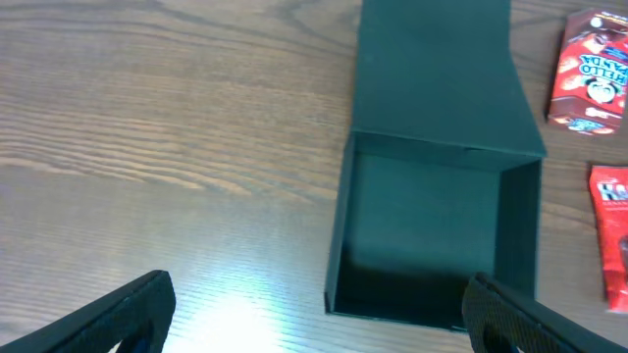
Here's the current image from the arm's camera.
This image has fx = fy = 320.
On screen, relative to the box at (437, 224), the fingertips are lower.
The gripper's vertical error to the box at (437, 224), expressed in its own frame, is 15.1 cm down.
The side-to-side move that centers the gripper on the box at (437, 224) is 14.7 cm right.
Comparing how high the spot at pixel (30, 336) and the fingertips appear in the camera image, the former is lower.
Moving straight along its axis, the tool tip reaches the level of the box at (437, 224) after 25.3 cm.
